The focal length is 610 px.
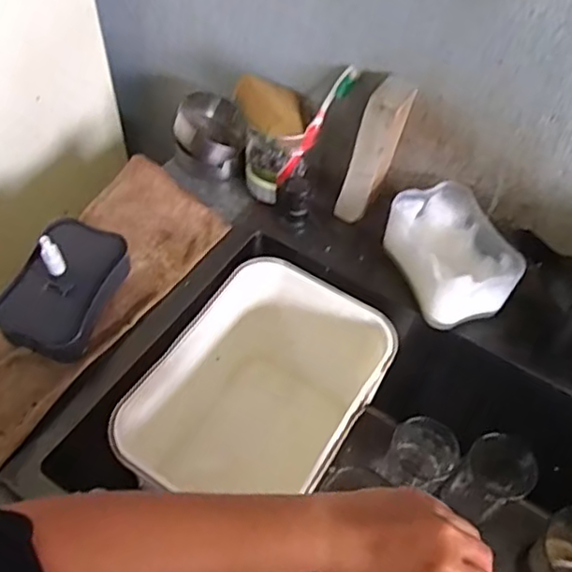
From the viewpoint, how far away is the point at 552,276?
0.628 m

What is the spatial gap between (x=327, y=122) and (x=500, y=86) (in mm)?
208

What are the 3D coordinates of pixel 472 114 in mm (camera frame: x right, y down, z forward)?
(185, -172, 620)

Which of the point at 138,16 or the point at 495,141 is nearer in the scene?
the point at 495,141

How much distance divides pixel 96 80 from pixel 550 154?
56.1 cm

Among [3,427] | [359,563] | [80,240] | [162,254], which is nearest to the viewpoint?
[359,563]

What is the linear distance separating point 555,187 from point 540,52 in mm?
142

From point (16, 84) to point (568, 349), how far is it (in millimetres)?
673

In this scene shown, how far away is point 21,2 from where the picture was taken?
67.3cm

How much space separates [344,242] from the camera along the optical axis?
740 mm

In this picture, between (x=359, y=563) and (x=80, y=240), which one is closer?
(x=359, y=563)

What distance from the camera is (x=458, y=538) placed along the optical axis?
15.67 inches

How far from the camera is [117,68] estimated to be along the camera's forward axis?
861 mm

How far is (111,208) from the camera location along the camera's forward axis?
686mm

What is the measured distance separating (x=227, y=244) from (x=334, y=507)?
1.220ft

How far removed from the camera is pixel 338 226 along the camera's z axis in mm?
751

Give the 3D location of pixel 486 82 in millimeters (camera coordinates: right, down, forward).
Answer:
(188, -192, 586)

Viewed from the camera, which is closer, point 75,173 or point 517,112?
point 517,112

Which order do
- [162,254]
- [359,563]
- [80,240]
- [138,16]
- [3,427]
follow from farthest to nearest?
[138,16]
[162,254]
[80,240]
[3,427]
[359,563]

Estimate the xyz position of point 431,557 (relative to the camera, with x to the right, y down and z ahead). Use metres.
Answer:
(0.089, 0.168, 0.386)

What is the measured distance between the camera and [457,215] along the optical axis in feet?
2.260

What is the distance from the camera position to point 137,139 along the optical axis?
0.915 metres

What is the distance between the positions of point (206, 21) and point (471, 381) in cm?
57.8
